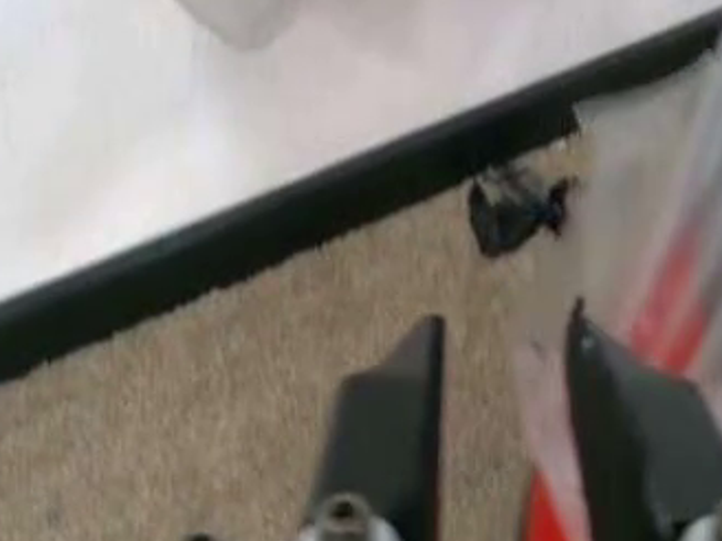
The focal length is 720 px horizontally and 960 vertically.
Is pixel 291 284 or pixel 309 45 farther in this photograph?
pixel 291 284

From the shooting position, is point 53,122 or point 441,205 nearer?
point 53,122

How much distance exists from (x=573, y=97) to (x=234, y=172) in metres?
0.271

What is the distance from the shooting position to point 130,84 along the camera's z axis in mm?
425

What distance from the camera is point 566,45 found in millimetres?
538

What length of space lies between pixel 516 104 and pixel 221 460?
11.53 inches

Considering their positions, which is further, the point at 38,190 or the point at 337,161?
the point at 337,161

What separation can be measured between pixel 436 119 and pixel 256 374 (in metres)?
0.189

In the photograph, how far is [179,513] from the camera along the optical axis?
453mm

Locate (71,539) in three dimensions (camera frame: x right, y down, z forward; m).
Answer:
(-0.175, 0.124, 0.448)

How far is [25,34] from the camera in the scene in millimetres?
390

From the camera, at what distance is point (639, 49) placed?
1.869ft

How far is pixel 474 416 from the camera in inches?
18.71

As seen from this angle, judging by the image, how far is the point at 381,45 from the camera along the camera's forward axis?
47.6 centimetres

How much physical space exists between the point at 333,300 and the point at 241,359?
7.3cm

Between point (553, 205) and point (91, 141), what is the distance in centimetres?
32.8

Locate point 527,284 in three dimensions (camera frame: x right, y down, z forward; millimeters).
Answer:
(125, 8, 522)

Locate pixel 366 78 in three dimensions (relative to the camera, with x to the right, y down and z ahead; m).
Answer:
(0.006, -0.094, 0.487)

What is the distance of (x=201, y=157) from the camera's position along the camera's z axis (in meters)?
0.470

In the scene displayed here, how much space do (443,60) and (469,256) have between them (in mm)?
110

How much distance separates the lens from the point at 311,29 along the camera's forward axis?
45.0 cm
